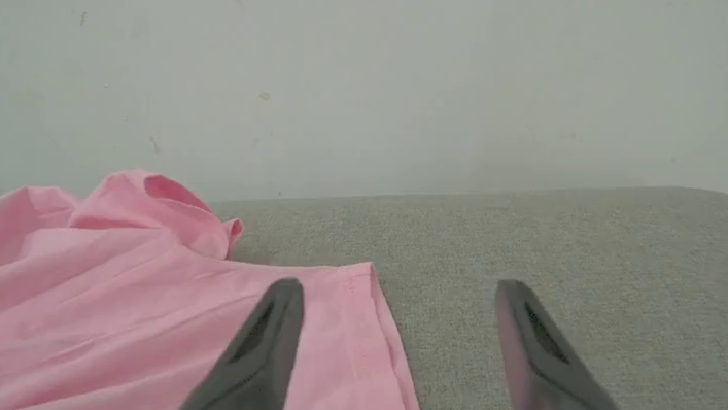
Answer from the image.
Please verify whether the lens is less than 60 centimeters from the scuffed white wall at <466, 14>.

yep

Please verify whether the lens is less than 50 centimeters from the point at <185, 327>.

yep

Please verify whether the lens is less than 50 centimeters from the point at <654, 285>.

yep

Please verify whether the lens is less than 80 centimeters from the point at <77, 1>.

yep

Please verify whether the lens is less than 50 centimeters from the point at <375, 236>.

yep

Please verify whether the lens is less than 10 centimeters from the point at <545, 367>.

yep

